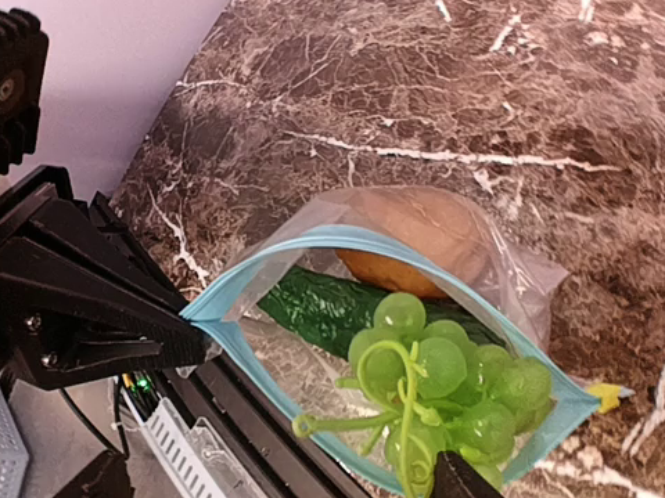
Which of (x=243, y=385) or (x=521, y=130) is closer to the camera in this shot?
(x=521, y=130)

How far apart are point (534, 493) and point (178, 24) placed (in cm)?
66.3

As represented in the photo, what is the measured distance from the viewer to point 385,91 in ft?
1.185

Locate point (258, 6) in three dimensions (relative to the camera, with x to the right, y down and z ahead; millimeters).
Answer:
(-85, -298, 525)

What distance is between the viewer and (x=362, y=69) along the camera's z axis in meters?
0.386

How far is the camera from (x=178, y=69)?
2.027 feet

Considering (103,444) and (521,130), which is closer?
(521,130)

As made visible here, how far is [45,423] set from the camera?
524 mm

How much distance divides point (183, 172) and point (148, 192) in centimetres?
6.6

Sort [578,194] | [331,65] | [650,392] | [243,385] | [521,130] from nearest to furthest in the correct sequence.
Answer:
1. [650,392]
2. [578,194]
3. [521,130]
4. [243,385]
5. [331,65]

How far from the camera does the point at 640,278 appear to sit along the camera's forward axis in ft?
0.714

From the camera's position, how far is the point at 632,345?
0.211 metres

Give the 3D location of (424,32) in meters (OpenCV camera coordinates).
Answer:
(0.079, -0.175, 0.357)

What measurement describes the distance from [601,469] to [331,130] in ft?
1.020

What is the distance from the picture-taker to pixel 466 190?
29.8cm

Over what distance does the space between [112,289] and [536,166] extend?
24.5 centimetres

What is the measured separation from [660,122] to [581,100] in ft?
0.177

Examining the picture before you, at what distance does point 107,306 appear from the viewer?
0.463 ft

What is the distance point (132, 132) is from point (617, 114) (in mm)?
593

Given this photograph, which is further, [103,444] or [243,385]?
[103,444]

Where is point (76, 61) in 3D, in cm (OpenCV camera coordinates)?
(-32.9, -24.7, 52.2)

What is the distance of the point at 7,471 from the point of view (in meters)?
0.494

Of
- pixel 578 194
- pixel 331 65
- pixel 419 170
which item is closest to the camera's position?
pixel 578 194
